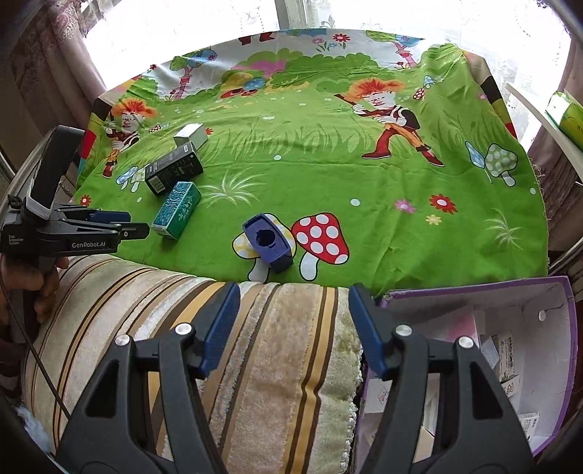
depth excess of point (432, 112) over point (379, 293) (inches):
4
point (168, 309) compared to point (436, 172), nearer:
point (168, 309)
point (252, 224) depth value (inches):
8
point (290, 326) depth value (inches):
5
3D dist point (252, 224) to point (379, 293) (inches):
5
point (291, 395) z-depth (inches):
4
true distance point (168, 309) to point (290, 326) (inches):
3
